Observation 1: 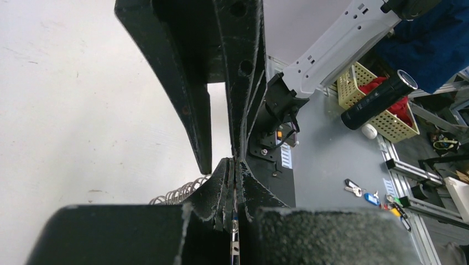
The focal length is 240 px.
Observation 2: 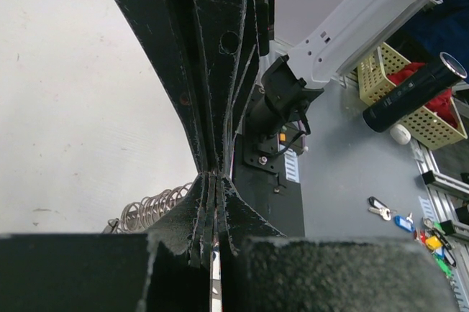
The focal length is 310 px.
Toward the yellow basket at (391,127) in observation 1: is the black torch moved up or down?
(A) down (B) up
A
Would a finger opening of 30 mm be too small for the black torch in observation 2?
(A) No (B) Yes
B
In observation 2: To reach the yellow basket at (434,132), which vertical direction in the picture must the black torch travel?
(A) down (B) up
A
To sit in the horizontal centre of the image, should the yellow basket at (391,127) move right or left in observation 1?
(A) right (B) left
B
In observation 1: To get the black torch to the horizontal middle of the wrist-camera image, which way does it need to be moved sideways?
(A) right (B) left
B
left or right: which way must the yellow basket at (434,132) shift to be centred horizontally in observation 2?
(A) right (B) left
B
